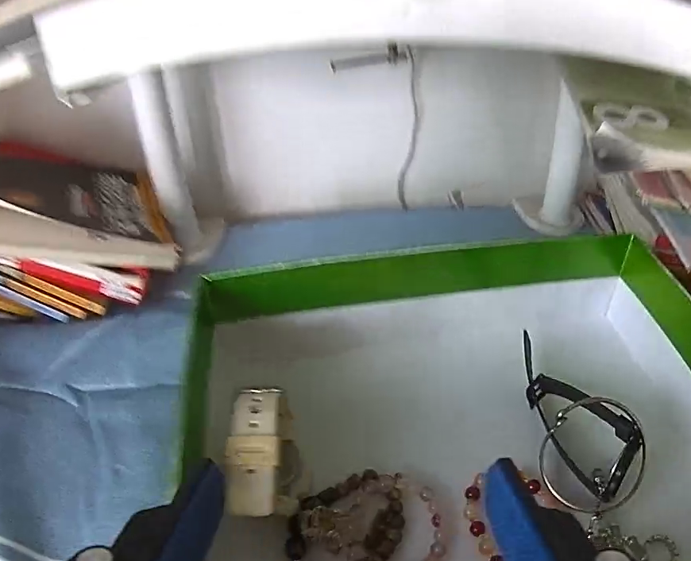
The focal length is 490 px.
Distance from the surface at 546,199 to the green box near 408,280? [mm] ~227mm.
Distance from the surface at 110,401 to the surface at 441,504? [mm] ~215mm.
Distance from the surface at 556,346 to the surface at 364,40? [mm] ~243mm.
Distance from the surface at 278,209 to the surface at 458,481? [mm] ~341mm.
